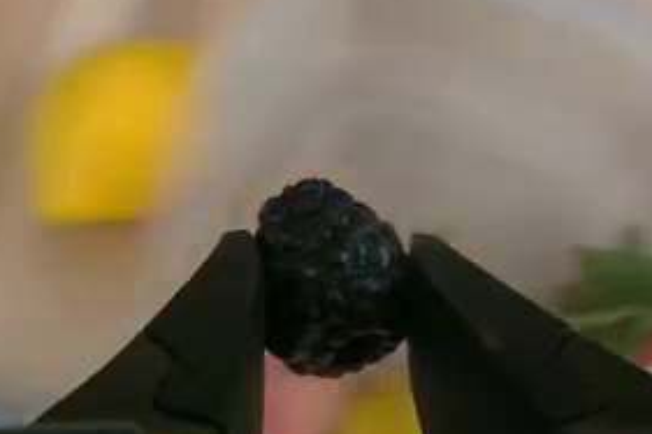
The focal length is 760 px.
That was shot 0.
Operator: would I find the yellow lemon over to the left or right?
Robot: left
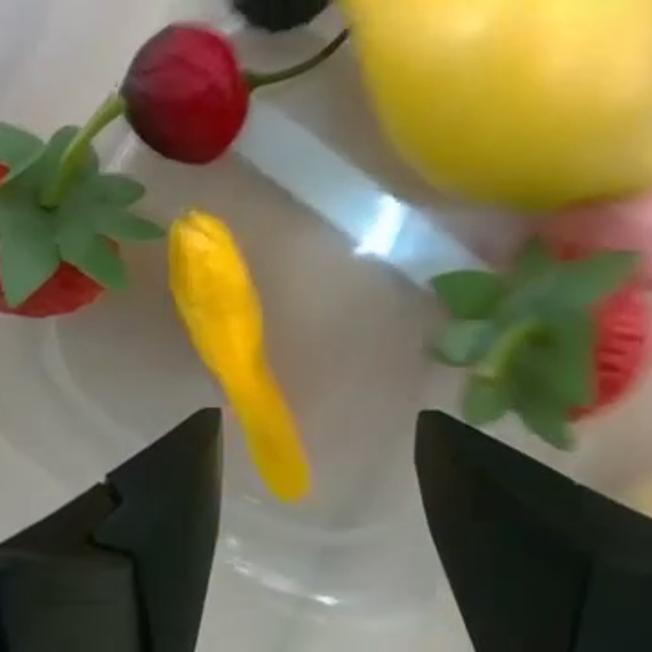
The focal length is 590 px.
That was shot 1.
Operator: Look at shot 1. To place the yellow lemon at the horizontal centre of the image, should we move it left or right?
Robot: left
